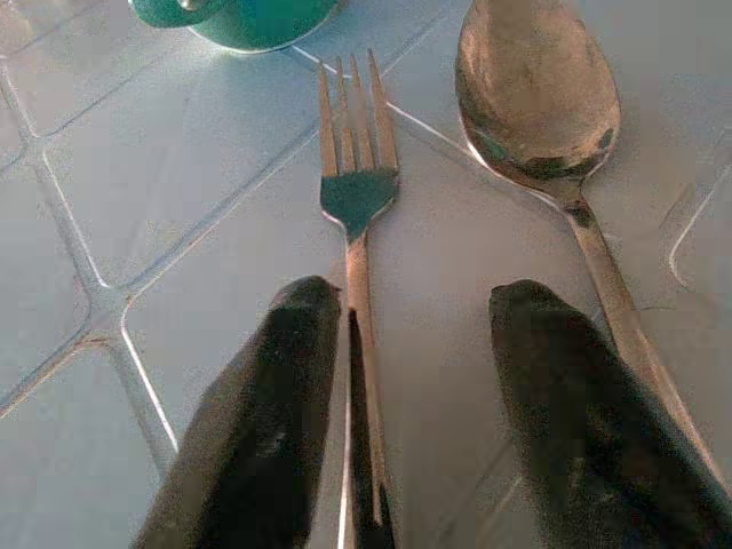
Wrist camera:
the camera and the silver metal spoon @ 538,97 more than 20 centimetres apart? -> No
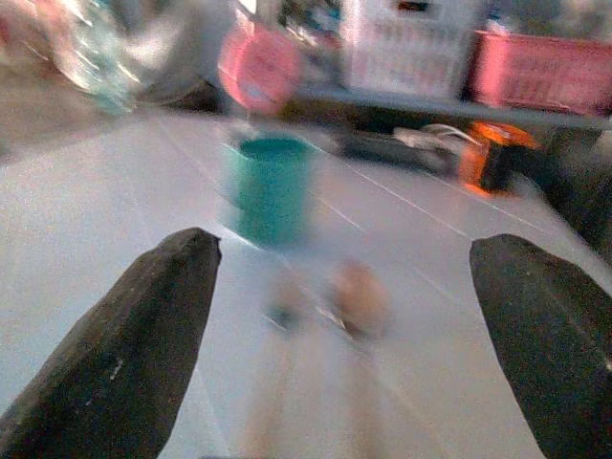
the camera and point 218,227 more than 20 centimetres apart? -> Yes
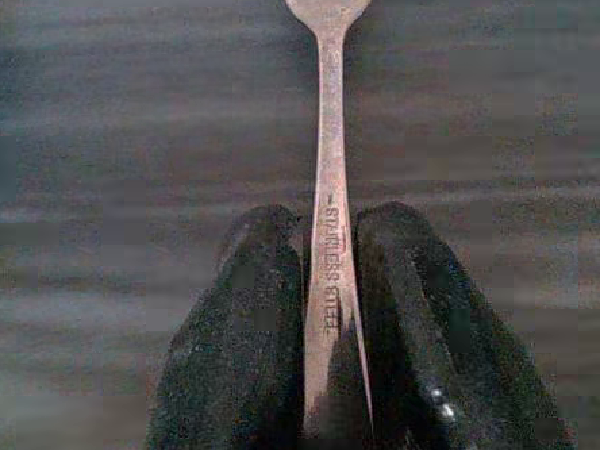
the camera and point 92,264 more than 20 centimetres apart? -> No
